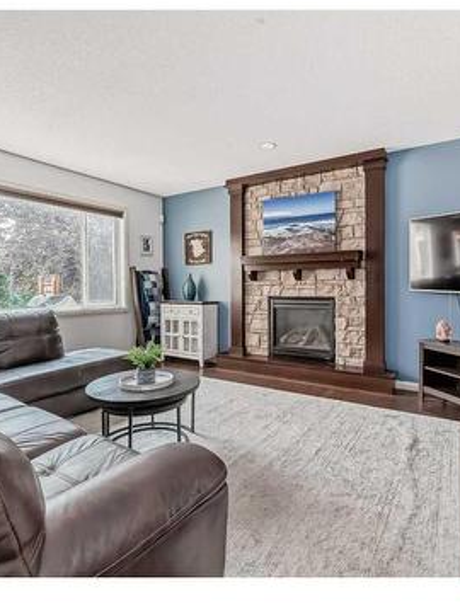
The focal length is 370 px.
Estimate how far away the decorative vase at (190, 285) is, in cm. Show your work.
Edges: (189, 273), (189, 301)
True size ≈ 37.0 cm
Size in pixels = 301 - 273 = 28 px
Distance from the camera = focal length × true size / size in pixels = 370 × 37.0 / 28 = 488.9 cm
